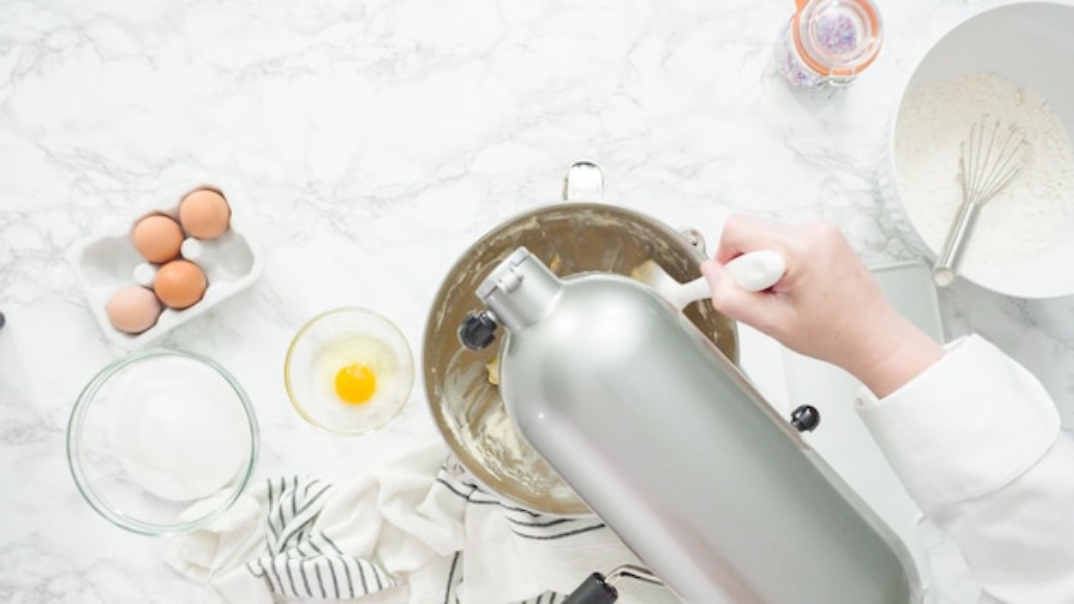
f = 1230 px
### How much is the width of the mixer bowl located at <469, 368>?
About 23.8 centimetres, judging by the image.

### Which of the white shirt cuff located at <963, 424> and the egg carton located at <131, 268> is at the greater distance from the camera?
That's the egg carton.

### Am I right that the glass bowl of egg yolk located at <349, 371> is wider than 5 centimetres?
yep

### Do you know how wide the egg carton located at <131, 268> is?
About 10.5 centimetres across.

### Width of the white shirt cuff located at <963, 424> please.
Maybe 11.7 centimetres.

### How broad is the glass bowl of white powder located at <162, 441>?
Maybe 16.3 centimetres.

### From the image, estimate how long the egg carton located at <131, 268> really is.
Around 15.1 centimetres long.

